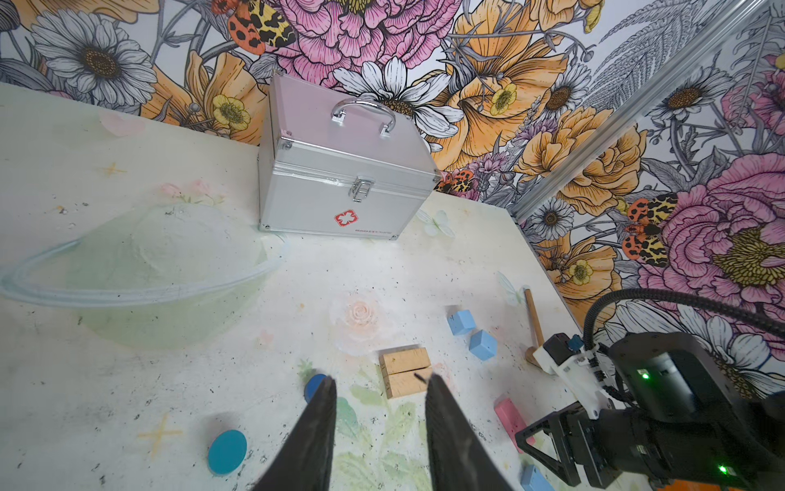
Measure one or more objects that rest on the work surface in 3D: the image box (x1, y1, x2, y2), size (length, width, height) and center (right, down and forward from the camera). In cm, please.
- blue cube: [469, 330, 498, 361]; [3.4, 2.9, 3.0]; [14.9, 15.8, 47.5] cm
- blue cube: [448, 310, 476, 336]; [3.3, 2.7, 3.0]; [11.6, 12.6, 48.0] cm

